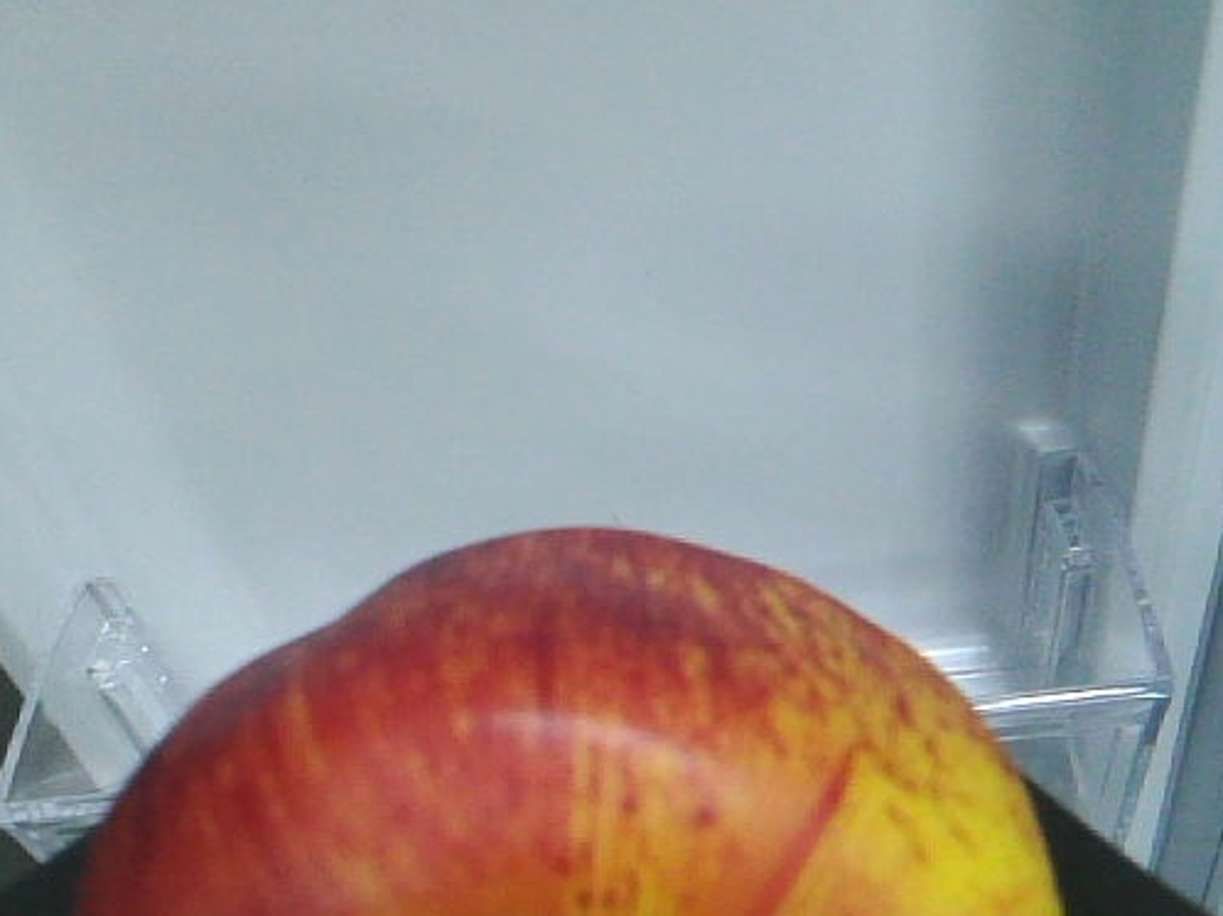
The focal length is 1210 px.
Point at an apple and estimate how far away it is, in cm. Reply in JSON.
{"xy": [597, 836], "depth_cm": 7.3}
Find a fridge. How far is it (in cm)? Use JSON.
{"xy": [936, 288], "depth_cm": 32.1}
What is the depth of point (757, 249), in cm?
32.1
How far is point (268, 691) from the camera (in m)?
0.08
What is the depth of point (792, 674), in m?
0.08
